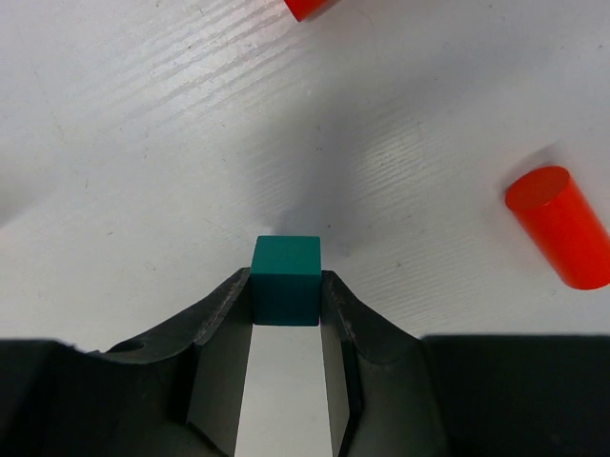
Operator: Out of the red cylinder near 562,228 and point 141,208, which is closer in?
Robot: the red cylinder near 562,228
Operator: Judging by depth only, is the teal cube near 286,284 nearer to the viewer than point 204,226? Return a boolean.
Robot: true
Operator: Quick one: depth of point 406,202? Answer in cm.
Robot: 16 cm
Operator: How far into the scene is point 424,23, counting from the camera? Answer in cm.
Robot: 13 cm
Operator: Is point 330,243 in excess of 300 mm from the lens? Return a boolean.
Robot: false
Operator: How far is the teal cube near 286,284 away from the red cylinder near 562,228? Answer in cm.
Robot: 11 cm
